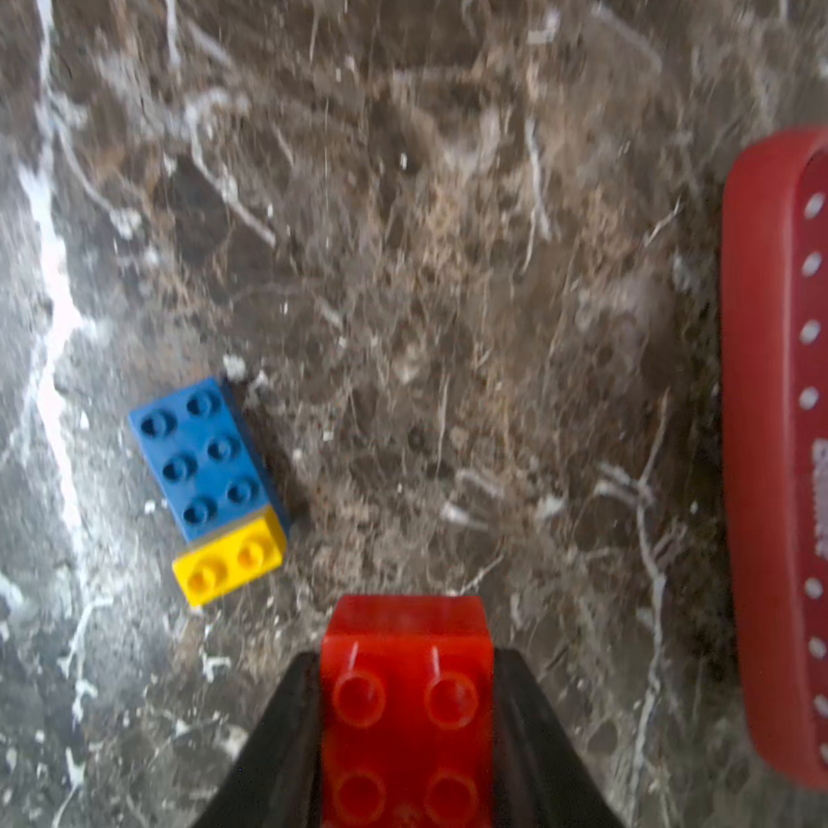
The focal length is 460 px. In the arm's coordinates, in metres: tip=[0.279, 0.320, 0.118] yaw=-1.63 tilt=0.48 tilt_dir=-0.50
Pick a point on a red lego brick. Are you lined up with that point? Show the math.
Red lego brick: pixel (407, 648)
Where the gripper would land: (411, 676)
Error right in the image ≈ -0.004 m
Error up in the image ≈ 0.012 m
Image right, in the arm's axes = (cos(yaw), sin(yaw)) = (cos(-1.63), sin(-1.63)) = (-0.059, -0.998)
Image up, in the arm's axes = (-sin(yaw), cos(yaw)) = (0.998, -0.059)
Move = error right * image right + error up * image up = -0.004 * (-0.059, -0.998) + 0.012 * (0.998, -0.059) = (0.012, 0.003) m
Target = tip + move = (0.279, 0.320) + (0.012, 0.003) = (0.291, 0.323) m
Distance to move = sqrt(0.012^2 + 0.003^2) = 0.012 m
Lined up (within 0.02 m)? 0.012 < 0.02, so yes
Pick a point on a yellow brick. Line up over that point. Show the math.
Yellow brick: pixel (246, 550)
Where the gripper would land: (411, 676)
Error right in the image ≈ -0.040 m
Error up in the image ≈ 0.007 m
Image right, in the arm's axes = (cos(yaw), sin(yaw)) = (cos(-1.63), sin(-1.63)) = (-0.059, -0.998)
Image up, in the arm's axes = (-sin(yaw), cos(yaw)) = (0.998, -0.059)
Move = error right * image right + error up * image up = -0.040 * (-0.059, -0.998) + 0.007 * (0.998, -0.059) = (0.009, 0.040) m
Target = tip + move = (0.279, 0.320) + (0.009, 0.040) = (0.288, 0.360) m
Distance to move = sqrt(0.009^2 + 0.040^2) = 0.041 m
Lined up before moving (within 0.02 m)? 0.041 >= 0.02, so no
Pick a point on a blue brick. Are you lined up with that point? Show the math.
Blue brick: pixel (191, 432)
Where the gripper would land: (411, 676)
Error right in the image ≈ -0.062 m
Error up in the image ≈ 0.040 m
Image right, in the arm's axes = (cos(yaw), sin(yaw)) = (cos(-1.63), sin(-1.63)) = (-0.059, -0.998)
Image up, in the arm's axes = (-sin(yaw), cos(yaw)) = (0.998, -0.059)
Move = error right * image right + error up * image up = -0.062 * (-0.059, -0.998) + 0.040 * (0.998, -0.059) = (0.044, 0.060) m
Target = tip + move = (0.279, 0.320) + (0.044, 0.060) = (0.323, 0.380) m
Distance to move = sqrt(0.044^2 + 0.060^2) = 0.074 m
Lined up (within 0.02 m)? 0.074 >= 0.02, so no
